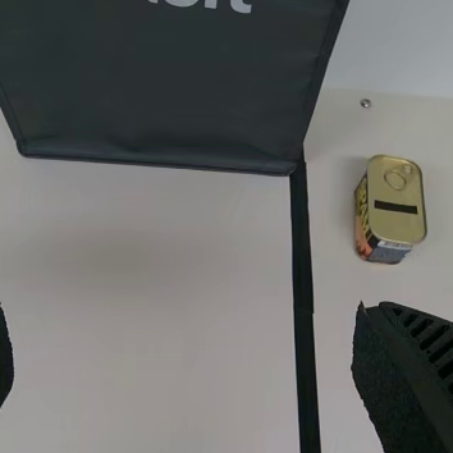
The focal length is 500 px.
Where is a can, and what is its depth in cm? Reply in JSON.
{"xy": [389, 202], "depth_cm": 48.1}
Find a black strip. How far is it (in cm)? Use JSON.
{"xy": [298, 183], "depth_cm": 54.0}
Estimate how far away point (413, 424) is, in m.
0.083
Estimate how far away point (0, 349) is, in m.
0.108
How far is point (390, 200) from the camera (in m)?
0.483
